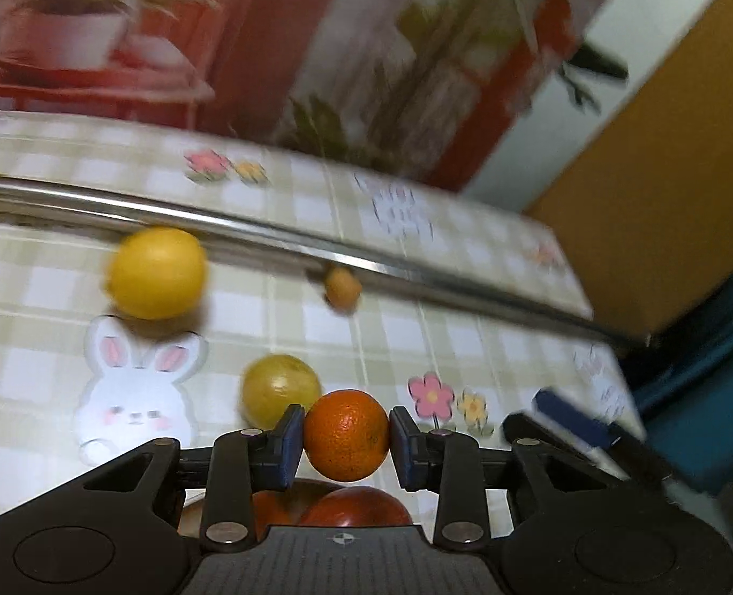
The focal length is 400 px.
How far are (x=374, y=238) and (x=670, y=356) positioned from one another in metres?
0.57

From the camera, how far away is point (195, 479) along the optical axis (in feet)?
0.27

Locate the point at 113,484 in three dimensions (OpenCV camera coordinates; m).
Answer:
(-0.056, 0.041, 0.068)

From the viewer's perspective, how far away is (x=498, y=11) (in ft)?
1.49

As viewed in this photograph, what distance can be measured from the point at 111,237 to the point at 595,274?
629 mm

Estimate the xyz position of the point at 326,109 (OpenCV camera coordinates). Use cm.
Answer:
(-5.7, -28.6, 55.5)

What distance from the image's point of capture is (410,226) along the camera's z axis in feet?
1.30

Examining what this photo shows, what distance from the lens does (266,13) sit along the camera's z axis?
15.96 inches

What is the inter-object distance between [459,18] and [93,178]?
51.3cm

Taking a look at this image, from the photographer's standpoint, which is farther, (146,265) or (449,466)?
(146,265)

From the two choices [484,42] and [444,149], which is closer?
[484,42]

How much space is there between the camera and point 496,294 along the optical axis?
0.35m

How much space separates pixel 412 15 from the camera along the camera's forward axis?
1.475ft

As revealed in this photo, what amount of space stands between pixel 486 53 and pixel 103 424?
65.3 centimetres

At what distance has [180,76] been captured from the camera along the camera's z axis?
0.44m

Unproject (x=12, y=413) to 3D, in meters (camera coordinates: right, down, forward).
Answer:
(-0.177, 0.056, 0.133)

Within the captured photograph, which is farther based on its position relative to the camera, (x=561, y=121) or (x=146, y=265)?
(x=561, y=121)

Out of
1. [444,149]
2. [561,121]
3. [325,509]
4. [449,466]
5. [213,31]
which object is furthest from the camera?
[561,121]

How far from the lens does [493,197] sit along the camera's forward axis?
1051mm

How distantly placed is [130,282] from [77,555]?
6.52 inches

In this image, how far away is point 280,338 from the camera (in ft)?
0.80

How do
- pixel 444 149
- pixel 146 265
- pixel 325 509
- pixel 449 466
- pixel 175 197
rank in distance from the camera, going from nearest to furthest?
pixel 449 466
pixel 325 509
pixel 146 265
pixel 175 197
pixel 444 149

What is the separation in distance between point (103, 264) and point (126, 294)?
0.05 meters
